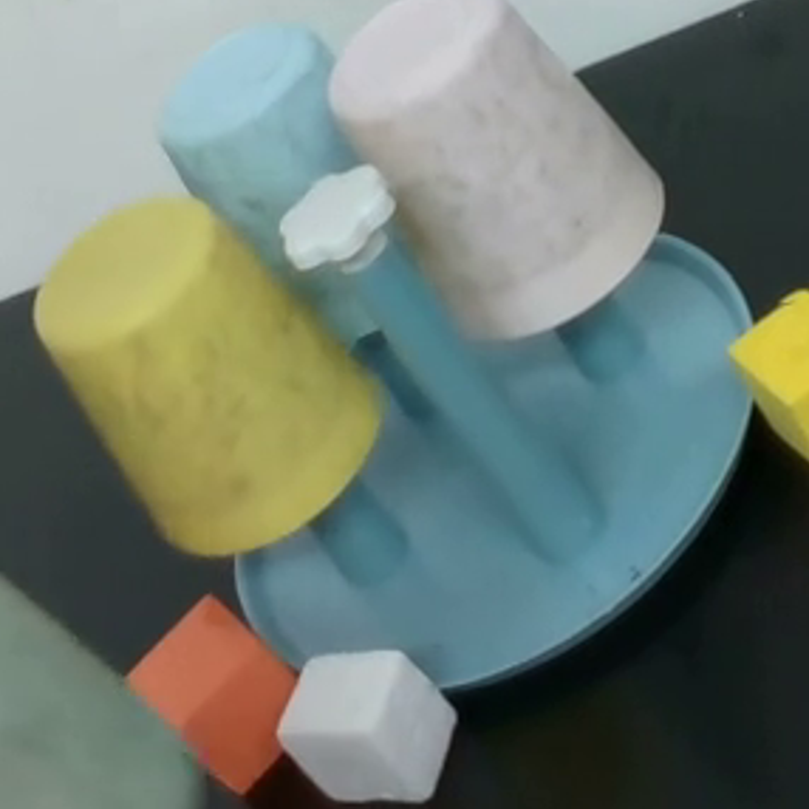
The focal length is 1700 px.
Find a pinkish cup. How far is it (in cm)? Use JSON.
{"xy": [499, 162], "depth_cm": 39.7}
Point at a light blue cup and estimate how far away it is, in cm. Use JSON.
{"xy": [241, 117], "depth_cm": 42.4}
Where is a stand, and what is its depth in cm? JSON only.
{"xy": [697, 448], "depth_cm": 42.3}
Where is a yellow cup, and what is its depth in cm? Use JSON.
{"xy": [202, 369], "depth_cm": 36.3}
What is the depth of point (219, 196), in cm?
43.4
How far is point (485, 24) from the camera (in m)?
0.39
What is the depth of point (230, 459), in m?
0.37
